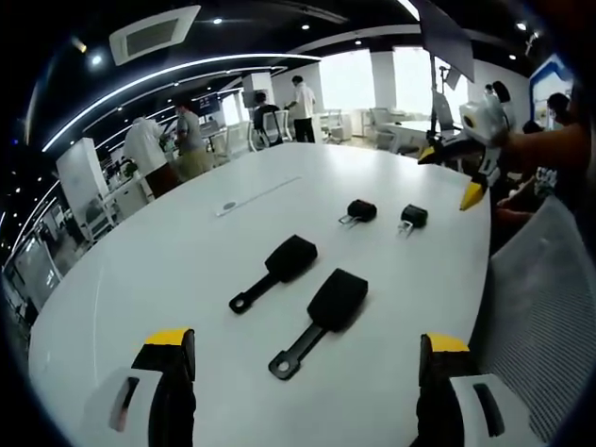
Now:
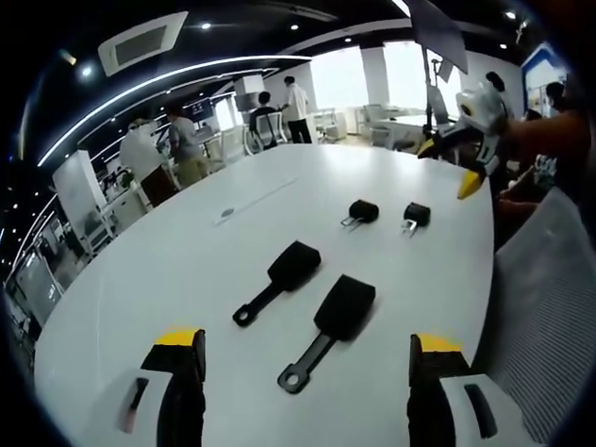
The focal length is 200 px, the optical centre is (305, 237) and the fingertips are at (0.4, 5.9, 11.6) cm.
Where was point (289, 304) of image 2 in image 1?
[285, 294]
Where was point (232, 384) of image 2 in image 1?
[224, 368]
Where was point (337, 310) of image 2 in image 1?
[330, 302]
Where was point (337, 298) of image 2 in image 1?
[330, 291]
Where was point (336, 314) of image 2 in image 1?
[329, 306]
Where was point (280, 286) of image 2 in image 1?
[276, 277]
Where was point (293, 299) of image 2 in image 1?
[289, 289]
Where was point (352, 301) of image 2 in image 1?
[346, 294]
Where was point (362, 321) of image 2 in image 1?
[354, 313]
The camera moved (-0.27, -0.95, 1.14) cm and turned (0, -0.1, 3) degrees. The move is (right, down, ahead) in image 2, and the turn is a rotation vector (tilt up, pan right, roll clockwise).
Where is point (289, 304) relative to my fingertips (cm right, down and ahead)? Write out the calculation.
Same point in image 1: (285, 294)
Lens distortion: small
With the camera's turn undone = (285, 294) rotated by (0, 0.1, -3) degrees = (288, 295)
Disparity in y = 295 − 304 = -9 px, too small to triangulate
Depth ≈ 26.8 cm
Right of the camera ≈ -2.2 cm
Down from the camera ≈ 9.4 cm
Offset = (right, down, depth) − fingertips = (-2.2, 9.4, 26.8) − (0.4, 5.9, 11.6) = (-2.6, 3.5, 15.2) cm
Between the fingers? no
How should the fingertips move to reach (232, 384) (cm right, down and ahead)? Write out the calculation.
Same point in image 1: (224, 368)
Lens distortion: too large to triangulate
Depth ≈ 18.2 cm
Right of the camera ≈ -8.9 cm
Down from the camera ≈ 17.9 cm
Offset = (right, down, depth) − fingertips = (-8.9, 17.9, 18.2) − (0.4, 5.9, 11.6) = (-9.3, 12.0, 6.6) cm
Between the fingers? no
